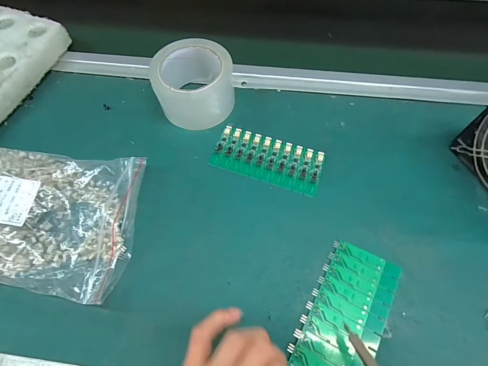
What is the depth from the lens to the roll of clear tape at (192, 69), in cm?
36.9
